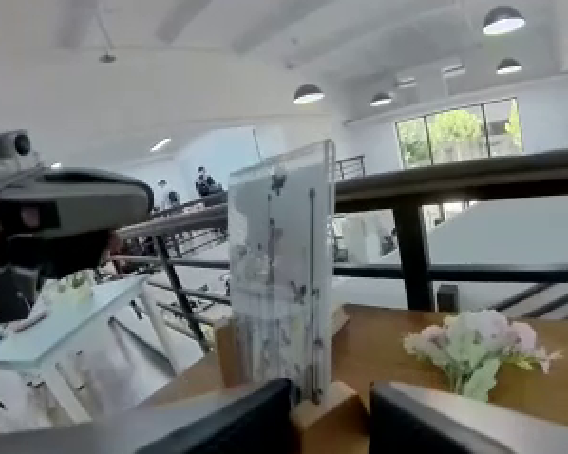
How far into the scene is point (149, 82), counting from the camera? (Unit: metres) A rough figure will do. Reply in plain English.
Relative to the camera, point (149, 82) sits at a depth of 4.7 metres.

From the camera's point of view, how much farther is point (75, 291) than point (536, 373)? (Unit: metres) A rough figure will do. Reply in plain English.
The offset in depth of point (75, 291) relative to point (536, 373) is 1.1 metres.

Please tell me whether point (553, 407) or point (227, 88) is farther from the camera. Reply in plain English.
Between point (553, 407) and point (227, 88), the more distant from the lens is point (227, 88).

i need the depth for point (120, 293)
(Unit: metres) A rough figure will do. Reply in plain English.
Point (120, 293) is at a depth of 1.3 metres.

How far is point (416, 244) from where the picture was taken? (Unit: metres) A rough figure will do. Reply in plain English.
From the look of it, point (416, 244) is 0.6 metres from the camera.

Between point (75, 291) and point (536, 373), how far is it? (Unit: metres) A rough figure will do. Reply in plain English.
Taking depth into account, point (536, 373) and point (75, 291) are 1.8 metres apart.

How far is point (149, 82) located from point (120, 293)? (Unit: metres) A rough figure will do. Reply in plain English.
Straight-line distance, point (149, 82) to point (120, 293): 4.7 metres.

